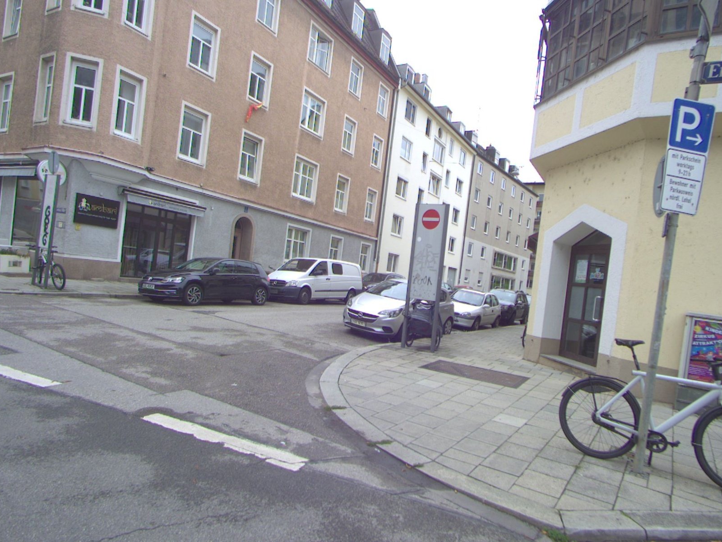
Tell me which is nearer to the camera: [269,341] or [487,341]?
[269,341]

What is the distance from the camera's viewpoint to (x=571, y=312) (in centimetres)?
866

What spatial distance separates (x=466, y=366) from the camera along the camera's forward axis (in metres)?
7.82

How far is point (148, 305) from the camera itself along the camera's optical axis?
38.3ft

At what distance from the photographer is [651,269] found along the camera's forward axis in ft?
21.6

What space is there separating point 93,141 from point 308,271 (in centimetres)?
808

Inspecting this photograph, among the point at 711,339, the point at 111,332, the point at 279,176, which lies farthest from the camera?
the point at 279,176

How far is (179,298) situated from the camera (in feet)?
40.5

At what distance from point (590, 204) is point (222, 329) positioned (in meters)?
7.49

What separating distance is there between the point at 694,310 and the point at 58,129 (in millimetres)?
17099

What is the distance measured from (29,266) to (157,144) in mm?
5733

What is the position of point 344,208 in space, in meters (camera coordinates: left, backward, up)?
(0.97, -27.25, 3.62)

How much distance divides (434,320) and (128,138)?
12305mm

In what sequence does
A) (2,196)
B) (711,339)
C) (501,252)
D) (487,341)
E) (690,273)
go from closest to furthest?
(711,339), (690,273), (487,341), (2,196), (501,252)

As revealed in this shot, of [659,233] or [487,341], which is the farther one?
[487,341]

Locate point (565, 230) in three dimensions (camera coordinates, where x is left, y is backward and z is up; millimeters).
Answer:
(-3920, -8406, 750)

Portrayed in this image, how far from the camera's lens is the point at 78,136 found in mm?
14533

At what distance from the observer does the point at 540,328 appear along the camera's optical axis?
8799mm

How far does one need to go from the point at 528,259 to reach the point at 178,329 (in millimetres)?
58245

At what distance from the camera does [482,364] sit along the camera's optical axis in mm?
7998

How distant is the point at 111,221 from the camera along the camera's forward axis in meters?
15.5

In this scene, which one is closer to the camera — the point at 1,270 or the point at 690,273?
the point at 690,273

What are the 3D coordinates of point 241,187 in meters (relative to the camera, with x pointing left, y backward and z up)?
(5.33, -20.28, 3.59)
